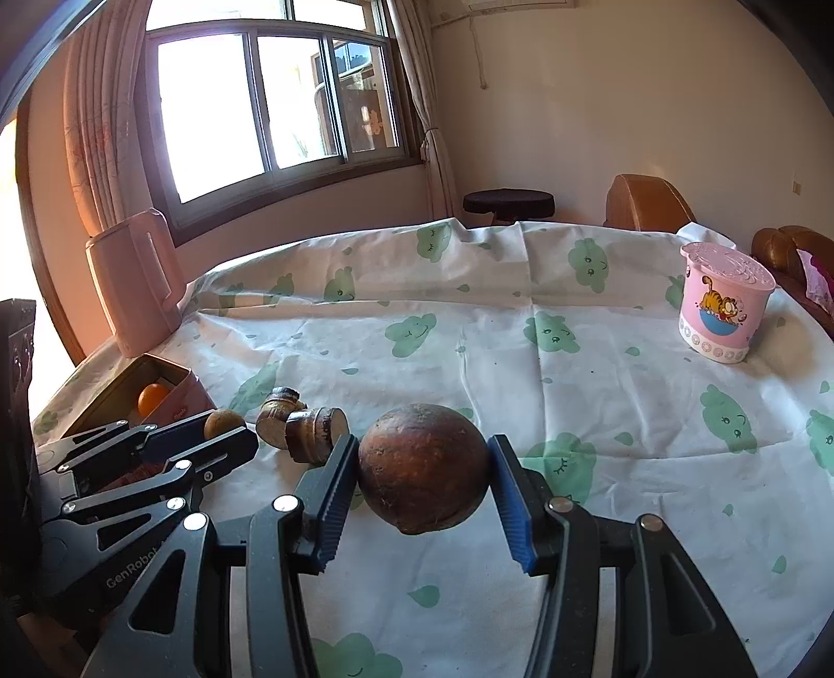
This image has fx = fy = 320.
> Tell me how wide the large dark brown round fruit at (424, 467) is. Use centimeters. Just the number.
4.4
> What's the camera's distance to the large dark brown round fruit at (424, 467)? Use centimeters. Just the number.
9.3
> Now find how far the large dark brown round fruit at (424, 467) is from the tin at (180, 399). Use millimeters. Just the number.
212
